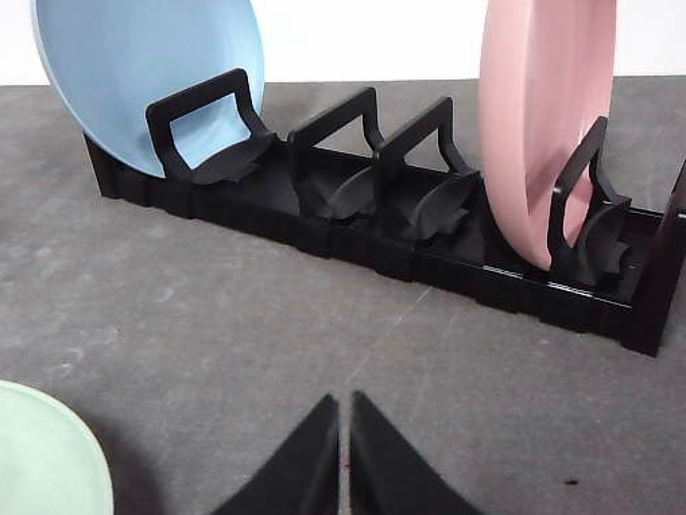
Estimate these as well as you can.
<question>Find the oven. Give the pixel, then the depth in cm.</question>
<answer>no oven visible</answer>
